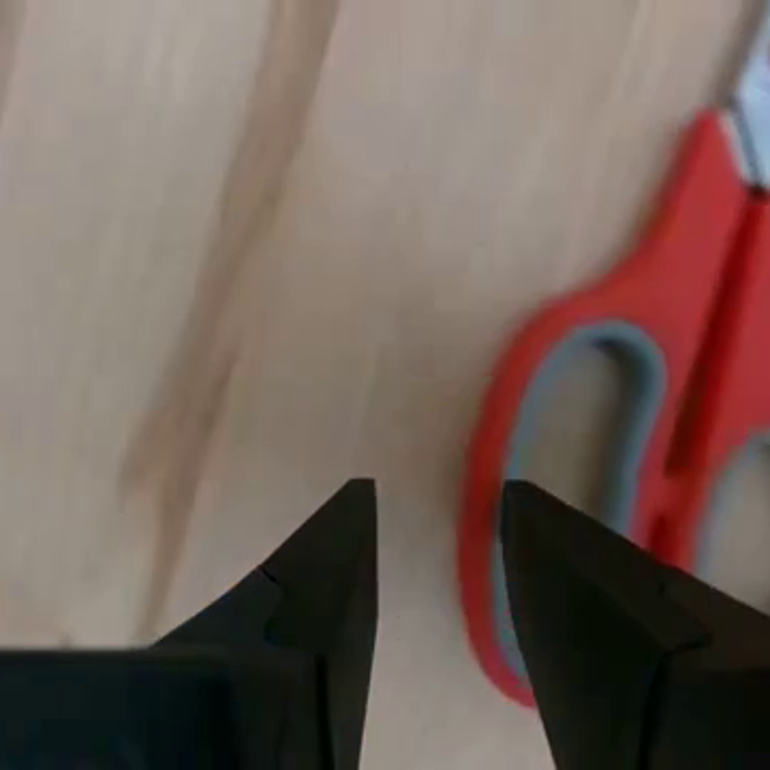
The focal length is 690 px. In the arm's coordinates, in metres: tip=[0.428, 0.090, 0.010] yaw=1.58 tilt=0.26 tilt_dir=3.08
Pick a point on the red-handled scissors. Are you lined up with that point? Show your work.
Red-handled scissors: pixel (687, 428)
Going straight down, the gripper lands at: (426, 484)
Offset right in the picture ~ 0.044 m
Offset up in the picture ~ 0.011 m
Picture right, in the arm's axes = (cos(yaw), sin(yaw)) = (cos(1.58), sin(1.58)) = (-0.009, 1.000)
Picture up, in the arm's axes = (-sin(yaw), cos(yaw)) = (-1.000, -0.009)
Move = offset right * picture right + offset up * picture up = 0.044 * (-0.009, 1.000) + 0.011 * (-1.000, -0.009) = (-0.011, 0.044) m
New position = tip + move = (0.428, 0.090) + (-0.011, 0.044) = (0.417, 0.134) m
Distance to move = sqrt((-0.011)**2 + 0.044**2) = 0.045 m
Lined up (within 0.02 m)? 0.045 >= 0.02, so no
